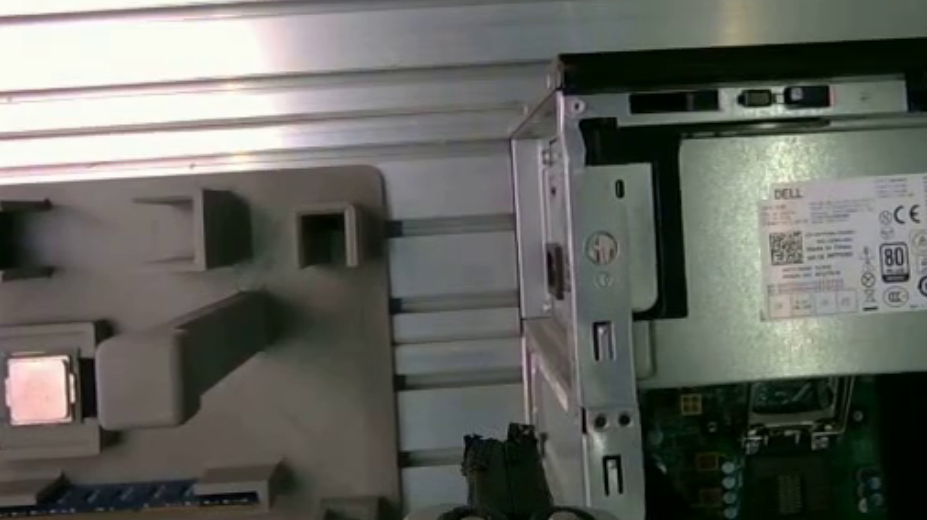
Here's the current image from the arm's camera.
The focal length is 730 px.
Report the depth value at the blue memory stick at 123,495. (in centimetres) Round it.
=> 35 centimetres
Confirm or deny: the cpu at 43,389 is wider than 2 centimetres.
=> yes
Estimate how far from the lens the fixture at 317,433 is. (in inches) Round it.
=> 14 inches
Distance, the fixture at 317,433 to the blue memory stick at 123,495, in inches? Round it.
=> 4 inches
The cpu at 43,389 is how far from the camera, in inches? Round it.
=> 14 inches
